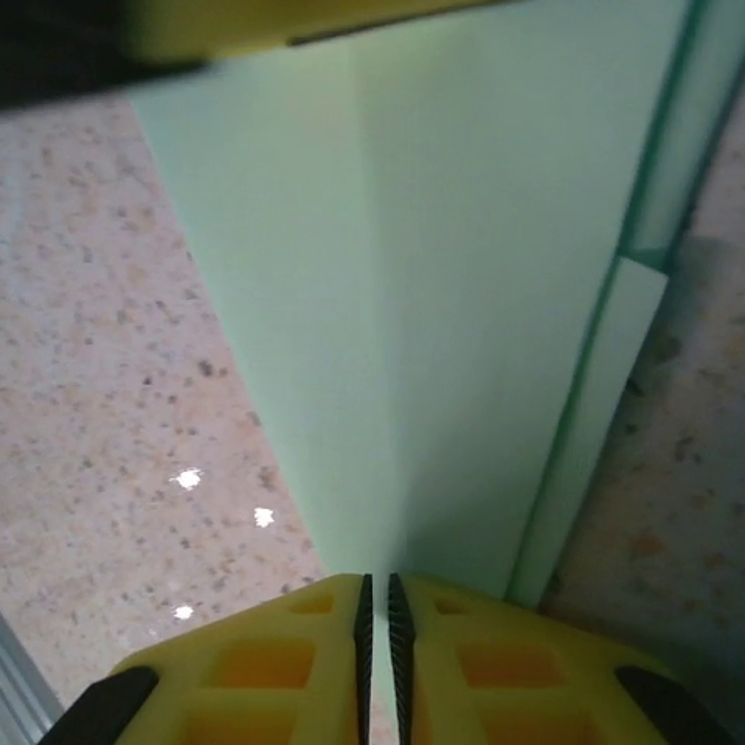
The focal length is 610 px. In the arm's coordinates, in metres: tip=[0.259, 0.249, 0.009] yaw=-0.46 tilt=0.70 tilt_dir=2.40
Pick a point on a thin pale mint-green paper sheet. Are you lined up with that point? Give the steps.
Thin pale mint-green paper sheet: pixel (401, 194)
Where the gripper would land, going straight down: (397, 593)
Offset right in the image ≈ 0.002 m
Offset up in the image ≈ 0.060 m
Image right, in the arm's axes = (cos(yaw), sin(yaw)) = (cos(-0.46), sin(-0.46)) = (0.896, -0.444)
Image up, in the arm's axes = (-sin(yaw), cos(yaw)) = (0.444, 0.896)
Move = offset right × image right + offset up × image up = 0.002 × (0.896, -0.444) + 0.060 × (0.444, 0.896) = (0.028, 0.053) m
New position = tip + move = (0.259, 0.249) + (0.028, 0.053) = (0.287, 0.302) m
Distance to move = √(0.028² + 0.053²) = 0.060 m
Lined up (within 0.02 m)? 0.060 ≥ 0.02, so no
